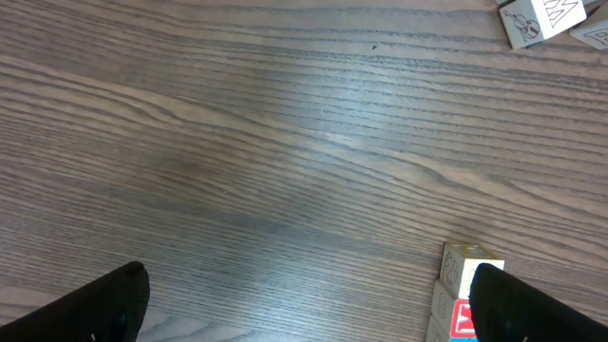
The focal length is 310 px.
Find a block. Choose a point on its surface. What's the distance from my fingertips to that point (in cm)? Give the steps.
Where the fingertips would meet: pixel (302, 281), depth ≈ 9.5 cm
Block: pixel (465, 256), depth ≈ 21.8 cm
Ahead = object depth − fingertip depth = 21.8 − 9.5 = 12.3 cm
Right of the fingertips ≈ 11.5 cm
Down from the fingertips ≈ 2.6 cm
Straight-line distance = √(ahead² + right² + down²) = √(12.3² + 11.5² + 2.6²) = 17.0 cm
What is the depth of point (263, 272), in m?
0.23
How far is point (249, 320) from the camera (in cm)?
24.1
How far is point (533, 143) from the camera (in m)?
0.23
